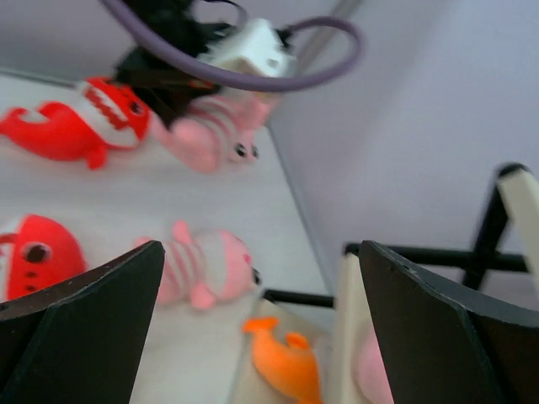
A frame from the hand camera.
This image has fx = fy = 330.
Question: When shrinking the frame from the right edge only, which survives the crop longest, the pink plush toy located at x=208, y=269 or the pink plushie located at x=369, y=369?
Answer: the pink plush toy

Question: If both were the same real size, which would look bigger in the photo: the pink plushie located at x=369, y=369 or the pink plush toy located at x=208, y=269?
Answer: the pink plushie

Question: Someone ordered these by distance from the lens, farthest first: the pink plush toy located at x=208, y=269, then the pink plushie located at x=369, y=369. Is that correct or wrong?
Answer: correct

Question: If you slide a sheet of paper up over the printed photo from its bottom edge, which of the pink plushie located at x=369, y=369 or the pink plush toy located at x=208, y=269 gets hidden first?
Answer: the pink plushie

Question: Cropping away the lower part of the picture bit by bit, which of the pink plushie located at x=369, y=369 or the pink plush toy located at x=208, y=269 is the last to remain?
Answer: the pink plush toy

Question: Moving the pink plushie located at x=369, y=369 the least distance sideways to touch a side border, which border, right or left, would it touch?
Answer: right

